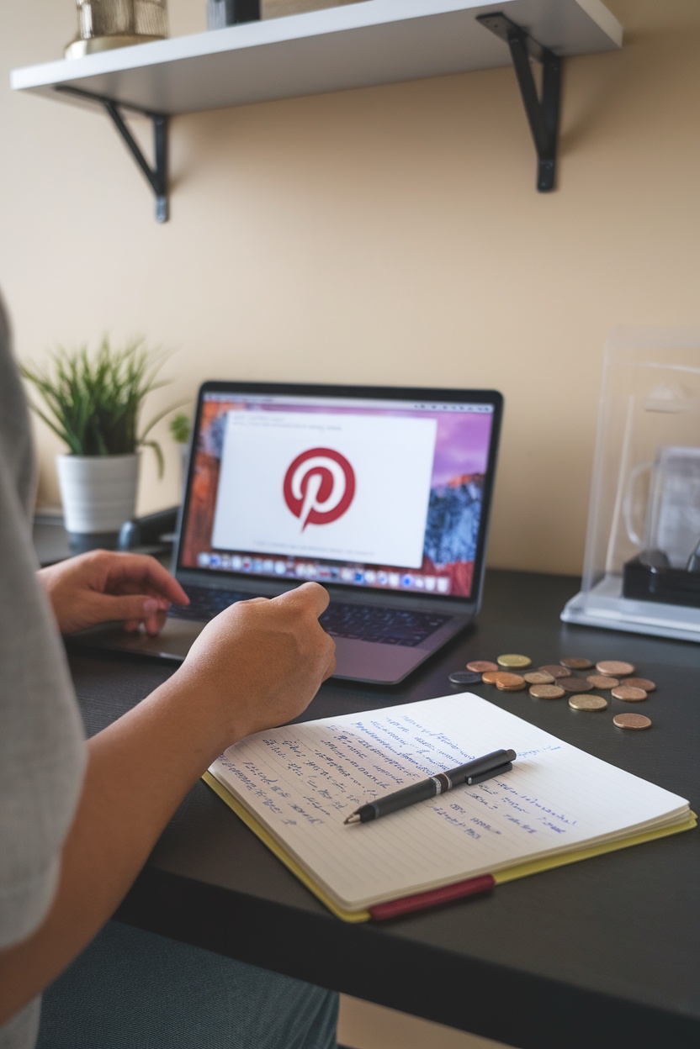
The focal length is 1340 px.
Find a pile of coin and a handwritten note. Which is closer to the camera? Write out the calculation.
Pile of coin: at (564, 682), depth ~ 89.2 cm
Handwritten note: at (445, 824), depth ~ 70.3 cm
Comparison: 70.3 < 89.2
Closer to the camera: handwritten note
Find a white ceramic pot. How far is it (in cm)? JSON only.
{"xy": [98, 491], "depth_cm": 125.4}
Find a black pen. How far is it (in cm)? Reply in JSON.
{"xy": [436, 786], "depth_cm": 72.8}
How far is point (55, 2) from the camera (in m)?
1.36
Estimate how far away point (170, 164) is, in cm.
133.1
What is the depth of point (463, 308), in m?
1.20
